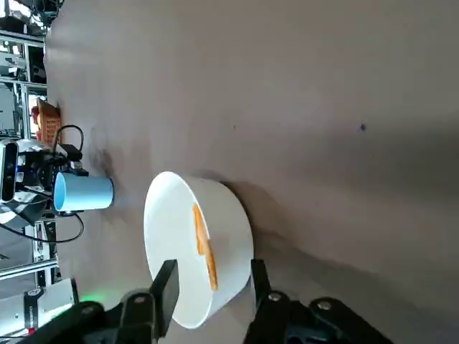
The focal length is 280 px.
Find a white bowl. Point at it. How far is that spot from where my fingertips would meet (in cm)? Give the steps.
Where the fingertips would meet: pixel (215, 270), depth ≈ 15.6 cm
White bowl: pixel (169, 233), depth ≈ 26.1 cm
Forward = object depth - fingertip depth = 26.1 - 15.6 = 10.5 cm
Right of the fingertips ≈ -4.9 cm
Down from the fingertips ≈ 0.2 cm
Total distance = sqrt(forward^2 + right^2 + down^2) = sqrt(10.5^2 + (-4.9)^2 + 0.2^2) = 11.6 cm
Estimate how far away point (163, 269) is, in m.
0.14
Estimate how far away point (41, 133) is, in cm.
102.0
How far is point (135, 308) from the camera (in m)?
0.10
